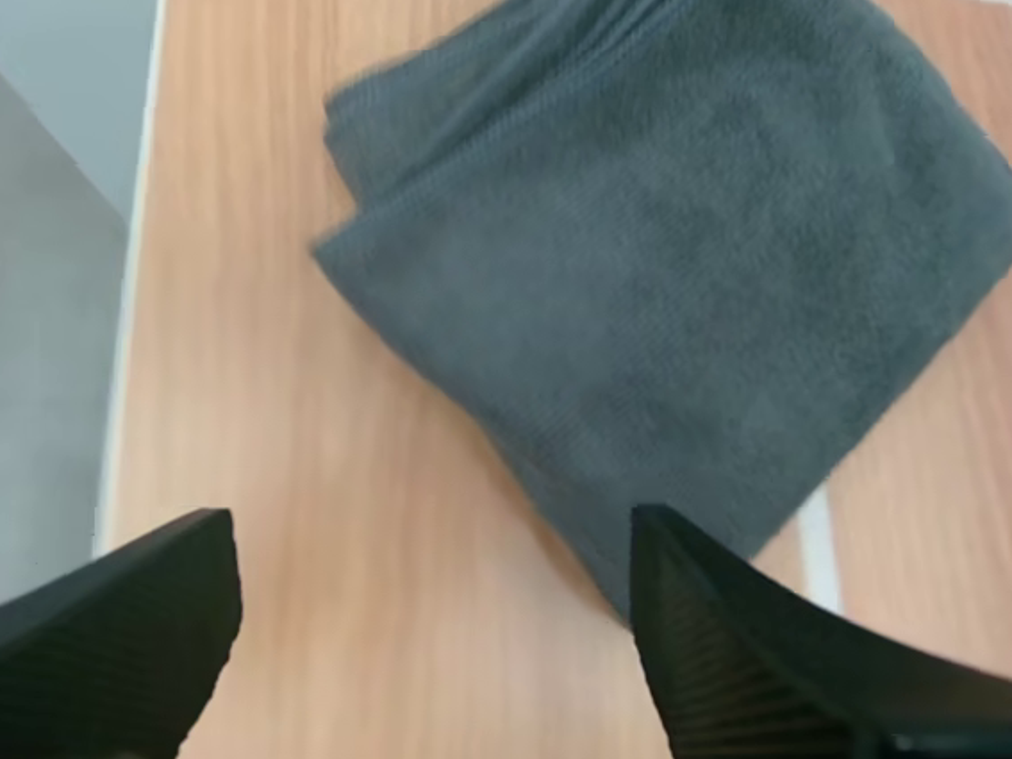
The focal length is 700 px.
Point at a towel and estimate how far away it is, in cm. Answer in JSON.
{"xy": [691, 275], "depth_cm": 24.0}
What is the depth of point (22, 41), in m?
0.326
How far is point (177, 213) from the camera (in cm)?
22.0
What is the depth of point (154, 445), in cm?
20.4
